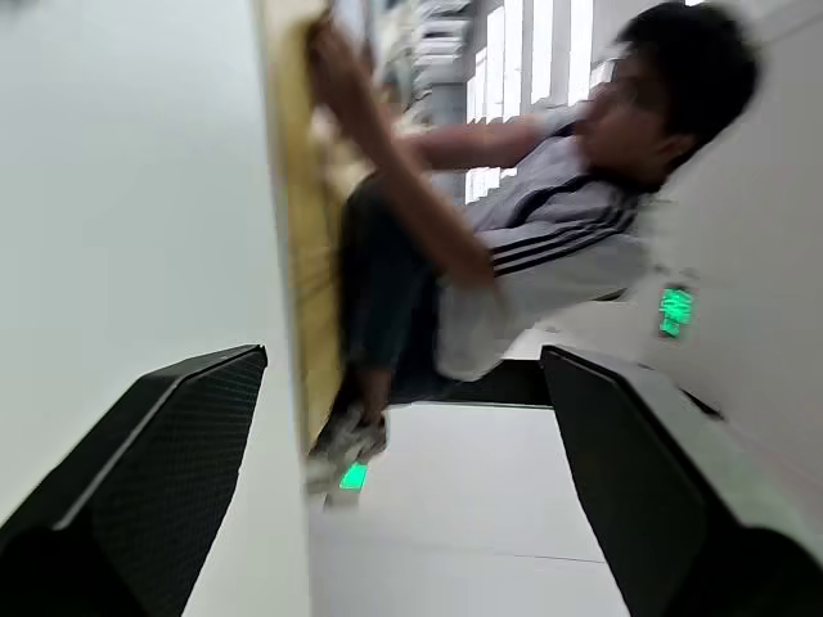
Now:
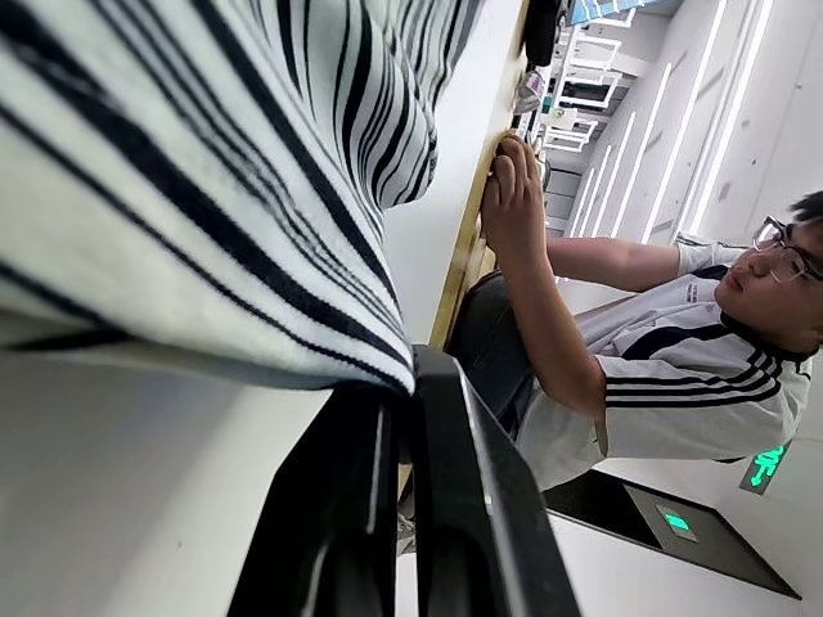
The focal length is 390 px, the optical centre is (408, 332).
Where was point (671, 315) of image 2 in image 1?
[541, 178]
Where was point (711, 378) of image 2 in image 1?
[580, 224]
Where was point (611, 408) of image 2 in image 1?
[501, 276]
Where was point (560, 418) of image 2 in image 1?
[472, 306]
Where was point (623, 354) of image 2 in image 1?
[504, 225]
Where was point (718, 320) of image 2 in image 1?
[580, 172]
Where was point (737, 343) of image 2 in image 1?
[599, 187]
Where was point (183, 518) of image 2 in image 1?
out of view
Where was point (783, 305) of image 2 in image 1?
[628, 137]
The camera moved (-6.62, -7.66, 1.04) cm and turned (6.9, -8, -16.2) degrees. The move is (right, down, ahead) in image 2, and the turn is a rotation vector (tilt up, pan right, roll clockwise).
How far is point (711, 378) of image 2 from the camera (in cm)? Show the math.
Same point in image 1: (580, 224)
Lens distortion: small
Without the rotation = (580, 224) rotated by (-6.9, 8, 16.2) degrees = (664, 329)
Disparity in y = 329 - 378 = -49 px
Pixels from centre = 329 - 332 = -3 px
Depth = (focal length * move down - pixels from centre * move ahead) / disparity = (390 * (-7.66) - (-3) * 1.04) / (-49) = (-2987.4 - (-3.12)) / (-49) = -2984.28 / (-49) = 60.9 cm
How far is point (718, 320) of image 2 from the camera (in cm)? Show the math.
Same point in image 1: (580, 172)
Lens distortion: small
Without the rotation = (580, 172) rotated by (-6.9, 8, 16.2) degrees = (676, 277)
Disparity in y = 277 - 320 = -43 px
Pixels from centre = 277 - 332 = -55 px
Depth = (focal length * move down - pixels from centre * move ahead) / disparity = (390 * (-7.66) - (-55) * 1.04) / (-43) = (-2987.4 - (-57.2)) / (-43) = -2930.2 / (-43) = 68.1 cm
